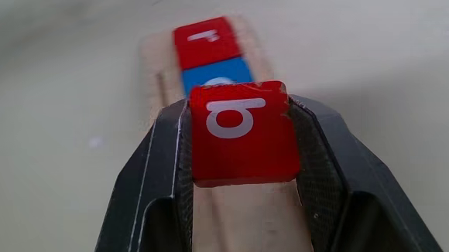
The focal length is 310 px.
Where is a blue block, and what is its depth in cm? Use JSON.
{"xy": [231, 70], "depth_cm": 14.7}
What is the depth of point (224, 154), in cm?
8.8
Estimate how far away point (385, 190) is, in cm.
5.8
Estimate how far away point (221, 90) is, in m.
0.098
